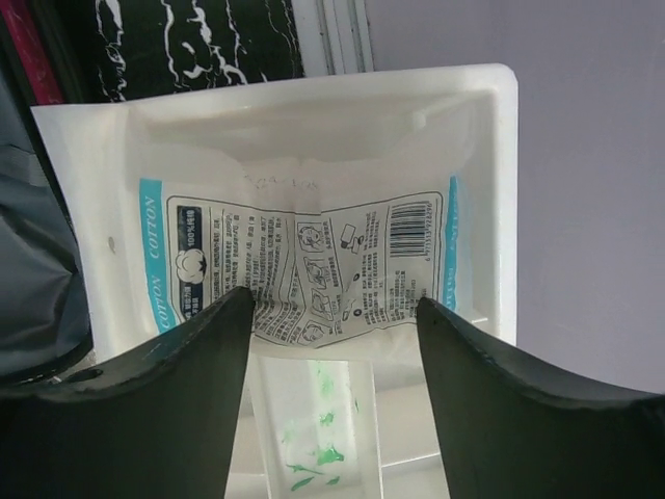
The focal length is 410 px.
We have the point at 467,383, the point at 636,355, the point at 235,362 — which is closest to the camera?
the point at 467,383

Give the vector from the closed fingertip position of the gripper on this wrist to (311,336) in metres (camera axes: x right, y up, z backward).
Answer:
(-0.007, -0.009, 0.007)

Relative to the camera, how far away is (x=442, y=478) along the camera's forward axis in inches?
9.49

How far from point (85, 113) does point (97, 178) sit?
0.028 m

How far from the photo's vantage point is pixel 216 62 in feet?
1.191

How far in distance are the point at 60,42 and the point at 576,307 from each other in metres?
0.380

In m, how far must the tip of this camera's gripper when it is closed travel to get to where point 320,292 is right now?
0.011

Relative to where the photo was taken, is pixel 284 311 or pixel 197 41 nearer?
pixel 284 311

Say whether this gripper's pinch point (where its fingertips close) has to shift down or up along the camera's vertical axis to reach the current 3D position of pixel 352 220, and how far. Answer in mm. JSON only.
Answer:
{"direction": "up", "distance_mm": 30}

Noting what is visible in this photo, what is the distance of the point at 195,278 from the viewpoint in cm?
14.0

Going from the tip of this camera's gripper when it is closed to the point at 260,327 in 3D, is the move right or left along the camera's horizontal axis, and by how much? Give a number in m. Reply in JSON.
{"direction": "left", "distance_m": 0.025}

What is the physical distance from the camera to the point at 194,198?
0.133 meters

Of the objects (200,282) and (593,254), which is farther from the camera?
(593,254)

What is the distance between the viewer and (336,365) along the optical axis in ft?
0.733

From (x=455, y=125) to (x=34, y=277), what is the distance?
0.376 meters

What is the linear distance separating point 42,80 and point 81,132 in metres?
0.162

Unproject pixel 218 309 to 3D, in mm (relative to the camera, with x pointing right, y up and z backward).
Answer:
(-35, -17, -122)

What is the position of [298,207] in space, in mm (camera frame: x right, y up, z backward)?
(-13, 15, -135)

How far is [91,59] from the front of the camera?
345mm

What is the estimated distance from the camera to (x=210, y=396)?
0.101 m

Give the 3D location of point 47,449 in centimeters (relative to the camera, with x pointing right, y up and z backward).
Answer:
(-3.6, -2.4, -5.0)

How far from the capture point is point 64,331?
30.6cm

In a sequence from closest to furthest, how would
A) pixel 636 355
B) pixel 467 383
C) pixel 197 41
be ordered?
pixel 467 383 < pixel 636 355 < pixel 197 41

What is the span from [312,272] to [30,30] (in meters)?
0.267

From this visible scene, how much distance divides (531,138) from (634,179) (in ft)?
0.209

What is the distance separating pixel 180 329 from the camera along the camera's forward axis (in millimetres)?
107

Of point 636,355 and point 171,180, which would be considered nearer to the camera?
point 171,180
